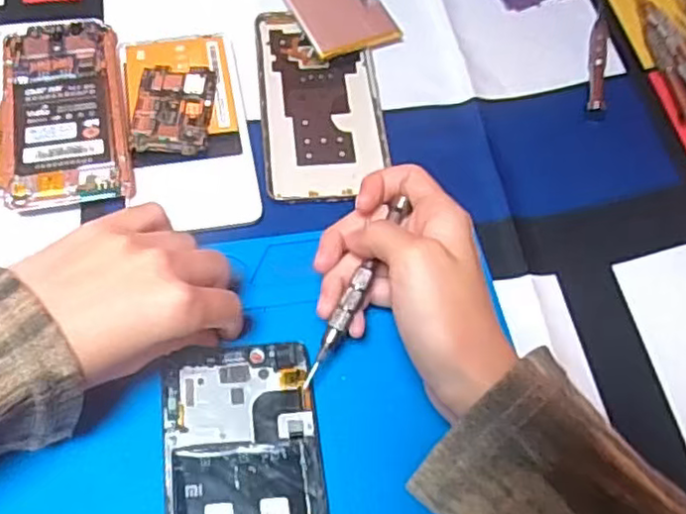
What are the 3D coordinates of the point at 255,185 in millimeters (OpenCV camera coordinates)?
(-52, -42, 390)

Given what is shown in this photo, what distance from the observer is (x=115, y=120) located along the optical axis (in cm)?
39.2

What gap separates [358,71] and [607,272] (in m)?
0.19

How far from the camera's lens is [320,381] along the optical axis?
341mm

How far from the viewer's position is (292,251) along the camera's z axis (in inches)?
14.70

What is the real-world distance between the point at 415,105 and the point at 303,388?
0.679ft

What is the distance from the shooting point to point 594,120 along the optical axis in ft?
1.45

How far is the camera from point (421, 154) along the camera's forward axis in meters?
0.42

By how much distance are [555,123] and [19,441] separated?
1.160 feet

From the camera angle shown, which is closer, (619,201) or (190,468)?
(190,468)

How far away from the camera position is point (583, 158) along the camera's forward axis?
426mm

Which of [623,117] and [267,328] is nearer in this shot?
[267,328]

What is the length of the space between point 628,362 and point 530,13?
25.4 cm

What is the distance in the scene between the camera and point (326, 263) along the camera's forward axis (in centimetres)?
33.6

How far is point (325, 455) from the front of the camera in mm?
322

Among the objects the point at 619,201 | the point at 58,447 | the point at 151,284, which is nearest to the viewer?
the point at 151,284

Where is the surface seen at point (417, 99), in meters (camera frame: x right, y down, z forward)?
(0.046, -0.100, 0.440)

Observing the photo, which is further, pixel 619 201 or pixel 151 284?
pixel 619 201

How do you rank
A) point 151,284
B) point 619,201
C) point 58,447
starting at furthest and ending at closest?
point 619,201 → point 58,447 → point 151,284

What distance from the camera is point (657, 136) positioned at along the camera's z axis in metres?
0.44

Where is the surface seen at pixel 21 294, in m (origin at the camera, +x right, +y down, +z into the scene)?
(-0.124, 0.014, 0.246)

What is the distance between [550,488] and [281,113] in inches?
10.28

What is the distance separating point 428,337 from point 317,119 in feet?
0.63
